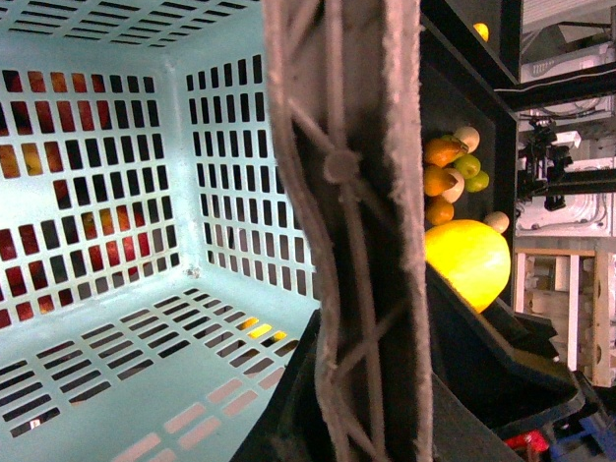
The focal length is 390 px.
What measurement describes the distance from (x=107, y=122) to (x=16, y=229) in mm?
97

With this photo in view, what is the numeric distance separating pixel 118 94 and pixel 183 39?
6.3cm

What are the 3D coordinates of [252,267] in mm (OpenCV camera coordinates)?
(-47, 31, 334)

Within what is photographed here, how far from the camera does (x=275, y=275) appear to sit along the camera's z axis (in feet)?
1.12

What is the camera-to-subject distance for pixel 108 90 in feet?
0.93

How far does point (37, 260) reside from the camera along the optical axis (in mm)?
272

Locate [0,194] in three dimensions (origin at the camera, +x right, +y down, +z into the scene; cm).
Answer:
(-19.8, -2.4, 25.0)

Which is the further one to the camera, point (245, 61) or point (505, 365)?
point (245, 61)

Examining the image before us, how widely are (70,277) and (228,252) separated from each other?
0.12 m

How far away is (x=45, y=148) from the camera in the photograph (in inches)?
10.39

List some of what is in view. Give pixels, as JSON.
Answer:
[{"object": "brown handle", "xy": [346, 174]}]

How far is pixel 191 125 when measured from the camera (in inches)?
12.65

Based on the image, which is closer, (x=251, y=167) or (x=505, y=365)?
(x=505, y=365)

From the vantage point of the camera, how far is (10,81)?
9.64 inches

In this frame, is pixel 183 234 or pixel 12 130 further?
pixel 183 234

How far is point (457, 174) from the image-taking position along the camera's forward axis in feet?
3.60

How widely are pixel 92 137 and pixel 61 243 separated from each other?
0.263 feet

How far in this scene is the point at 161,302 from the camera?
33.6cm
